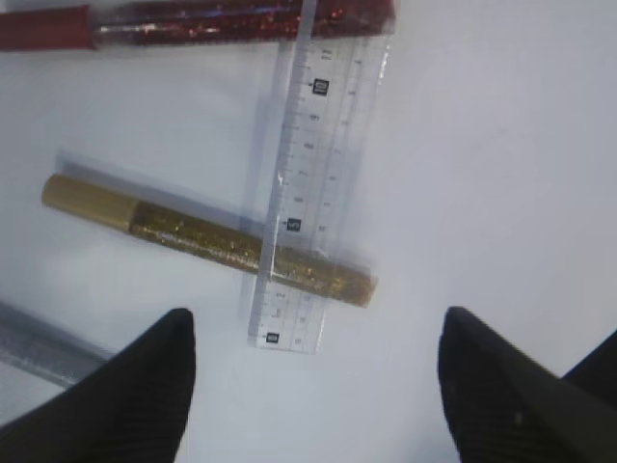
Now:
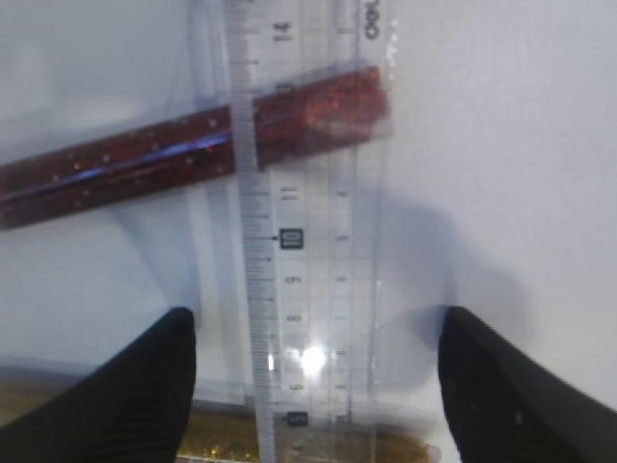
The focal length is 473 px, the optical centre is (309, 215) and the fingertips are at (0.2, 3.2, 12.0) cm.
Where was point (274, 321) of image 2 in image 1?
[295, 145]
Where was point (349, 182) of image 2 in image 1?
[364, 56]
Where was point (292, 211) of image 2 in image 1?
[325, 68]
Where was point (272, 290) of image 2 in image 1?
[299, 122]
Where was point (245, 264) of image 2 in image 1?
[285, 101]
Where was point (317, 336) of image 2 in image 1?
[321, 163]
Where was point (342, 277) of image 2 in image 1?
[346, 121]
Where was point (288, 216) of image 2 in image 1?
[322, 70]
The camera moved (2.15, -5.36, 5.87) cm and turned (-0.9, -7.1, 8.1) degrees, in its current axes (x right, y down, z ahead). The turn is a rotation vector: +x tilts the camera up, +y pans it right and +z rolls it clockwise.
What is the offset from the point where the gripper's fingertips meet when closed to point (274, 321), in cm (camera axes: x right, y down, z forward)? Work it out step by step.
Same point in image 1: (295, 145)
Lens distortion: small
With the camera's turn undone = (295, 145) rotated by (0.9, 7.1, -8.1) degrees = (343, 136)
Disparity in y = 136 − 321 = -185 px
Pixels from centre = 136 − 215 = -79 px
Depth = (focal length × move down − pixels from centre × move ahead) ÷ disparity = (473 × (-5.36) − (-79) × 5.87) ÷ (-185) = (-2535.28 − (-463.73)) ÷ (-185) = -2071.55 ÷ (-185) = 11.2 cm
Right of the camera = (x − centre x) × depth ÷ focal length = (274 − 309) × 11.2 ÷ 473 = -0.8 cm
Down from the camera = (y − centre y) × depth ÷ focal length = (321 − 215) × 11.2 ÷ 473 = 2.5 cm
Offset = (right, down, depth) − fingertips = (-0.8, 2.5, 11.2) − (0.2, 3.2, 12.0) = (-1.0, -0.7, -0.8) cm
If I closed now, would that point be between the fingertips? yes
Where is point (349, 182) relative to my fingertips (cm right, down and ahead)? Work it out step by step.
Same point in image 1: (364, 56)
Lens distortion: small
With the camera's turn undone = (364, 56) rotated by (0.9, 7.1, -8.1) degrees = (401, 34)
Disparity in y = 34 − 182 = -148 px
Pixels from centre = 34 − 215 = -181 px
Depth = (focal length × move down − pixels from centre × move ahead) ÷ disparity = (473 × (-5.36) − (-181) × 5.87) ÷ (-148) = (-2535.28 − (-1062.47)) ÷ (-148) = -1472.81 ÷ (-148) = 10.0 cm
Right of the camera = (x − centre x) × depth ÷ focal length = (349 − 309) × 10.0 ÷ 473 = 0.8 cm
Down from the camera = (y − centre y) × depth ÷ focal length = (182 − 215) × 10.0 ÷ 473 = -0.7 cm
Offset = (right, down, depth) − fingertips = (0.8, -0.7, 10.0) − (0.2, 3.2, 12.0) = (0.6, -3.9, -2.0) cm
If I closed now, would that point be between the fingertips? no
